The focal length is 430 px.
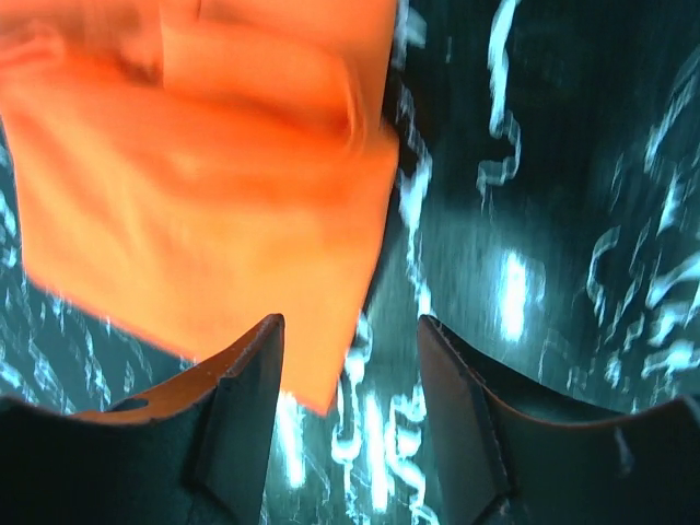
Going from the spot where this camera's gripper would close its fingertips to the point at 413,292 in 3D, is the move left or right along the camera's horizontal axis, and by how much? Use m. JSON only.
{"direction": "right", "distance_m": 0.032}

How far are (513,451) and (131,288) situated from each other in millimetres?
258

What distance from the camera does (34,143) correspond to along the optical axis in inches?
9.29

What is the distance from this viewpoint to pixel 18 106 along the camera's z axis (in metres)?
0.223

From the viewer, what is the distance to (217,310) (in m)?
0.250

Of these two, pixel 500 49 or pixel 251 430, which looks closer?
pixel 251 430

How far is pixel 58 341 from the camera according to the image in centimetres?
35.2

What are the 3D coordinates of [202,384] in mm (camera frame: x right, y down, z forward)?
(-30, 23, 85)

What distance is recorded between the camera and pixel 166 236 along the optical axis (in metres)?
0.232

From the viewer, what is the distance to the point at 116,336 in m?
0.322

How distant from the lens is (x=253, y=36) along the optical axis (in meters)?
0.170

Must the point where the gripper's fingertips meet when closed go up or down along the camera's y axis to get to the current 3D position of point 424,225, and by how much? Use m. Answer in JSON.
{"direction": "up", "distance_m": 0.039}

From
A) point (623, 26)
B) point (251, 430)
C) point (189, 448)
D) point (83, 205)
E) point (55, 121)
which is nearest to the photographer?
point (189, 448)

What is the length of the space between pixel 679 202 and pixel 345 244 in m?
0.136

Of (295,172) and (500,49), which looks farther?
(295,172)

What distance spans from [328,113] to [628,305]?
153 millimetres

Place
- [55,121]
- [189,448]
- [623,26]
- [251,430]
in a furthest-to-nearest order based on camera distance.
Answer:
[55,121]
[623,26]
[251,430]
[189,448]

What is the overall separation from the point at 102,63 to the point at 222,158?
0.221ft

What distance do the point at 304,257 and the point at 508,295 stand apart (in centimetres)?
9.9

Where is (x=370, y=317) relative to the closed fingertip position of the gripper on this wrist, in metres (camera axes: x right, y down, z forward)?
(0.010, 0.008, 0.086)

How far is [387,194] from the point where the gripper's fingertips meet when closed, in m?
0.063

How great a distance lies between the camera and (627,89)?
0.155m

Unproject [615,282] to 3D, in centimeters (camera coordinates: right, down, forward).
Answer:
(11.3, 0.7, 18.4)

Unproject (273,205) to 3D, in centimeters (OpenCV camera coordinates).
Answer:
(-3.7, -2.9, 19.7)

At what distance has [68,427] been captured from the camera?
4.2 cm

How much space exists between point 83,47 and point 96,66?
0.036 feet

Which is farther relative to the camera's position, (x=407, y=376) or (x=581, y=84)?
(x=407, y=376)
